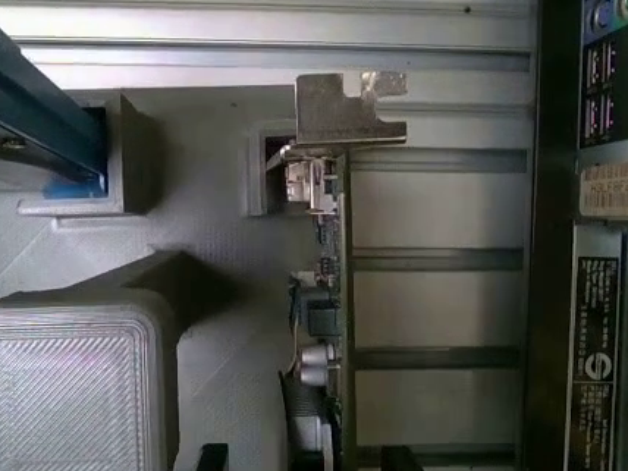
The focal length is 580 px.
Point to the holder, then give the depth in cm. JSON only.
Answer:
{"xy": [219, 234], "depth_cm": 21.3}

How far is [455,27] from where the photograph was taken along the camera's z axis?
0.227 m

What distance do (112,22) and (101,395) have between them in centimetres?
17.6

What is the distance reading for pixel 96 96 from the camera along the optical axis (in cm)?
20.3

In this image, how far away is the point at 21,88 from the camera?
0.105 meters

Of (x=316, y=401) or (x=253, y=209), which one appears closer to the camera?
(x=316, y=401)

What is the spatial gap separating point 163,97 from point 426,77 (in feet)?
0.328

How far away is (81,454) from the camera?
0.074m

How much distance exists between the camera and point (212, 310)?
0.699 feet

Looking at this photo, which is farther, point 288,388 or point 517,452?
point 517,452

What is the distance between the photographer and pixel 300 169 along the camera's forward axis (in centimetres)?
15.2

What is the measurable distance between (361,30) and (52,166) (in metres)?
0.131

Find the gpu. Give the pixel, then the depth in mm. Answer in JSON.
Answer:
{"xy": [345, 322], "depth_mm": 141}

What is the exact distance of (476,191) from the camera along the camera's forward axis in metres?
0.230

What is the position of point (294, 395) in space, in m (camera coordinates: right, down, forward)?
(-0.005, 0.042, 0.152)

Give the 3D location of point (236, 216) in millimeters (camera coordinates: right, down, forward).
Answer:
(-29, -7, 213)

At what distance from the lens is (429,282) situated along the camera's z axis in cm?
22.8

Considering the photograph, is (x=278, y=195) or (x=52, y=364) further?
(x=278, y=195)

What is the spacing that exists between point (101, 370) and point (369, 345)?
162mm
